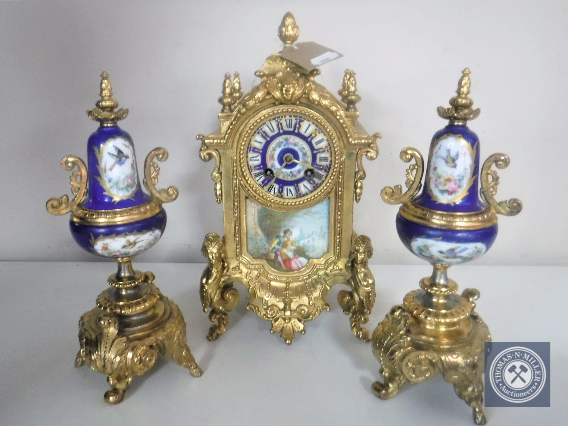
<question>Let me know whether the clock dial located at (x=288, y=155) exceeds 7 cm in width.</question>
<answer>Yes.</answer>
<question>bigger one? the urn lid located at (x=453, y=158) vs the garniture urn located at (x=121, y=240)</question>
<answer>garniture urn</answer>
<question>Distance between the garniture urn located at (x=121, y=240) and the urn lid located at (x=453, y=158) please
Measure in centimeters. A rough figure will do. Leave out the unit.</question>
<answer>34</answer>
